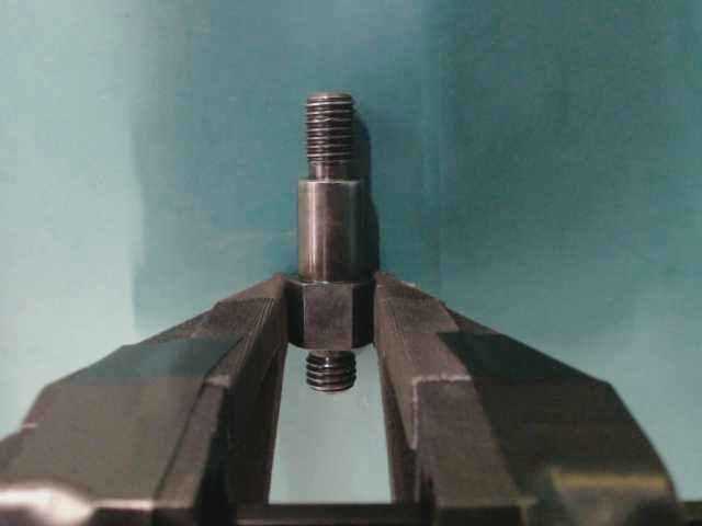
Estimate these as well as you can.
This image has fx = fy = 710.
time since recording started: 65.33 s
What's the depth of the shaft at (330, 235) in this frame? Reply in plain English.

That's 156 millimetres.

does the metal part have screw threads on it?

yes, it has threads at both ends.

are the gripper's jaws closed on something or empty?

closed on a metal part

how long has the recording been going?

it's been going for 65.33 s.

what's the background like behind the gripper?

it's a plain, smooth blue-green surface.

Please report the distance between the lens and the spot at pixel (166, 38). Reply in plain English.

Estimated at 146 millimetres.

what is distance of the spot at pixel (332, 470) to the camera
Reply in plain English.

It's 173 millimetres away.

